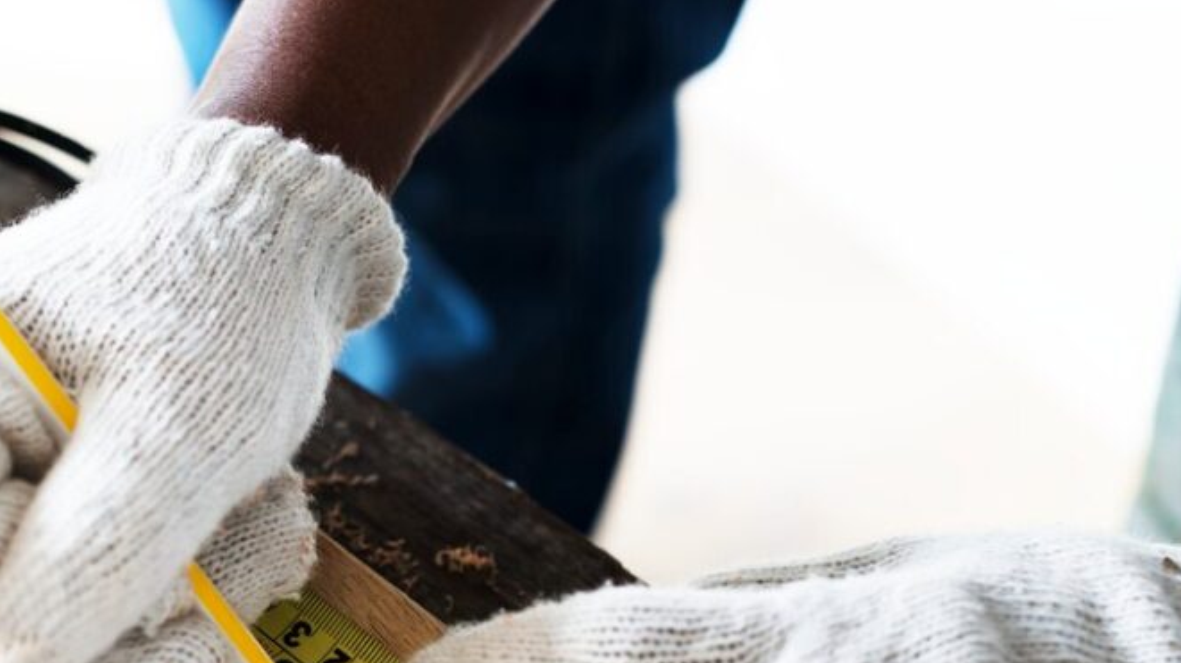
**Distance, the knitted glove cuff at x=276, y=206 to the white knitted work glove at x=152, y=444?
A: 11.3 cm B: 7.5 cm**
B

